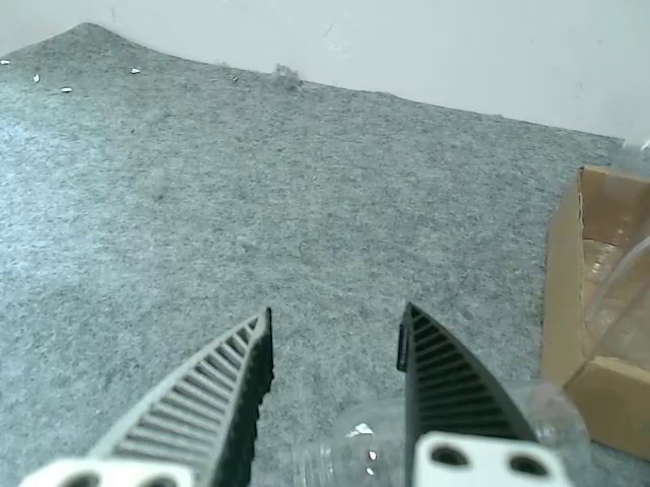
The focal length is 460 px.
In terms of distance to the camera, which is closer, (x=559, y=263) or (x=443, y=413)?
(x=443, y=413)

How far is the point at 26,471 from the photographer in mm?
197

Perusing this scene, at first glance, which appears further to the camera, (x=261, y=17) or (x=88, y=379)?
(x=261, y=17)

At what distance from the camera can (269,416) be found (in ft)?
0.71

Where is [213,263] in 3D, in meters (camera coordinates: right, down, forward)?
(-0.069, 0.011, 0.285)

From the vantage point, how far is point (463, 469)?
7.3 centimetres

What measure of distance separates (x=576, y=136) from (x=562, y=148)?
0.03m

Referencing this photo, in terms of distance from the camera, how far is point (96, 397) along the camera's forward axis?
222mm

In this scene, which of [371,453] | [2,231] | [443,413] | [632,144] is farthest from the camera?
[632,144]

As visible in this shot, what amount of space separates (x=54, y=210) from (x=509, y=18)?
1.267ft

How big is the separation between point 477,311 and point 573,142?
235 millimetres

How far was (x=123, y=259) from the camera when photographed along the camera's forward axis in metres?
0.28

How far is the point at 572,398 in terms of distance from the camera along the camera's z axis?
202 millimetres

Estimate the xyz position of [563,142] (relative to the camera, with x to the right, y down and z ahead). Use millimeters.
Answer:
(212, -92, 410)

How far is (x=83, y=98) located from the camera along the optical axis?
42.7 centimetres

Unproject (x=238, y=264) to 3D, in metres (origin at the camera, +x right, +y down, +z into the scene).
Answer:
(-0.054, 0.012, 0.285)

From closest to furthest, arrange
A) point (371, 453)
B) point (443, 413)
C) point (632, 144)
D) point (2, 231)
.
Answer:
point (443, 413)
point (371, 453)
point (2, 231)
point (632, 144)

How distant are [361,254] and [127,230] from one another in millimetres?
155

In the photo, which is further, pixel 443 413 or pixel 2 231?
pixel 2 231

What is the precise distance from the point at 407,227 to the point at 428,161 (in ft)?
0.29

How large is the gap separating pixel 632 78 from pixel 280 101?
30.7 centimetres

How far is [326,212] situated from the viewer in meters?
0.33

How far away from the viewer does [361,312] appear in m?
0.26
